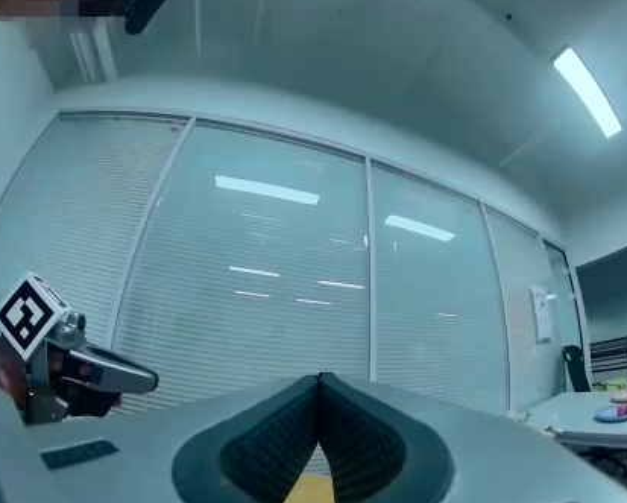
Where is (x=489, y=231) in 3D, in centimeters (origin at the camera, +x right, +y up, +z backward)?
(139.1, 16.9, -154.8)

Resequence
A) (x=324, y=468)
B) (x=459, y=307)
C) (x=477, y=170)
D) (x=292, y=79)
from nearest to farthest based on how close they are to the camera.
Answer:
(x=324, y=468)
(x=459, y=307)
(x=292, y=79)
(x=477, y=170)

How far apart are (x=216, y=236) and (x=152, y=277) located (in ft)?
1.06

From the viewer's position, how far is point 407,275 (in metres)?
1.17

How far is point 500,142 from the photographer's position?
7.237 ft

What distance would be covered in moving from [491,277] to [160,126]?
7.718ft

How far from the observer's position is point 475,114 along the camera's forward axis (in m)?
2.02

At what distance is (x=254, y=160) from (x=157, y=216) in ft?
1.89

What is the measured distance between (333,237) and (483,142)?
2.45 metres

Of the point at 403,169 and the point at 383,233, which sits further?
the point at 403,169

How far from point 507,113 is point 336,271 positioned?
9.130 ft

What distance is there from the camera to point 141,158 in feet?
3.34

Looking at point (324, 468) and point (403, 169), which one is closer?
point (324, 468)

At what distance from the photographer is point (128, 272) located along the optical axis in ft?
2.66

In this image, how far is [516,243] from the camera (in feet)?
5.40

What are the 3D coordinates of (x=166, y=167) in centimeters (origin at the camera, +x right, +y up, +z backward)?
(-75.0, 43.1, -102.9)

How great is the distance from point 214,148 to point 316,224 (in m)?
0.71

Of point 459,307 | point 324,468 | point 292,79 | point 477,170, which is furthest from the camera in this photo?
point 477,170

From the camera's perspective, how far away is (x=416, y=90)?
1.90 metres

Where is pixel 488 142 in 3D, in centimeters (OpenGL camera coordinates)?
(203.2, 130.7, -216.6)

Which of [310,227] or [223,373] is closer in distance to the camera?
[223,373]

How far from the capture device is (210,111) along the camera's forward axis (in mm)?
1243

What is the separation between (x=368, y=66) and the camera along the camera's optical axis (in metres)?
1.76
